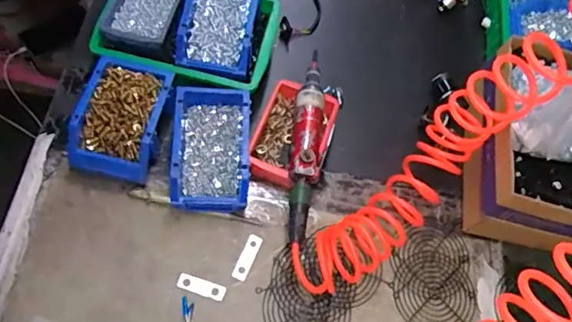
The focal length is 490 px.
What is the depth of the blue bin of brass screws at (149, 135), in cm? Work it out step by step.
Endpoints: (131, 62), (102, 174)
True size: about 15.9 cm
Size in pixels = sqrt((131 - 102)^2 + (174 - 62)^2) = 116 px
Depth = focal length * true size / size in pixels = 490 * 15.9 / 116 = 67.2 cm
